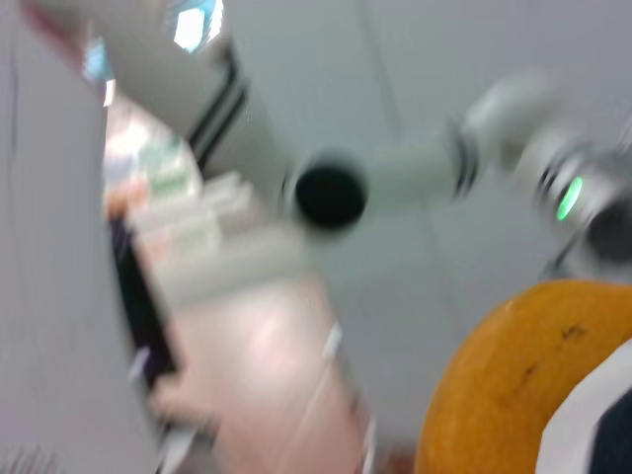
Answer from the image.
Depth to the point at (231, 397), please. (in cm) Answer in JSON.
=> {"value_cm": 211}
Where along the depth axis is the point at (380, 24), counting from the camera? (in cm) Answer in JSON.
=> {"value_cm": 140}
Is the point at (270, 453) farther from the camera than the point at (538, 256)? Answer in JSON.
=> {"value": true}
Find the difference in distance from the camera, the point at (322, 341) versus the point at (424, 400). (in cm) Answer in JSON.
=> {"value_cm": 33}
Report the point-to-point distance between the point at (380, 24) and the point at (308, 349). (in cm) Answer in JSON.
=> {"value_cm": 114}
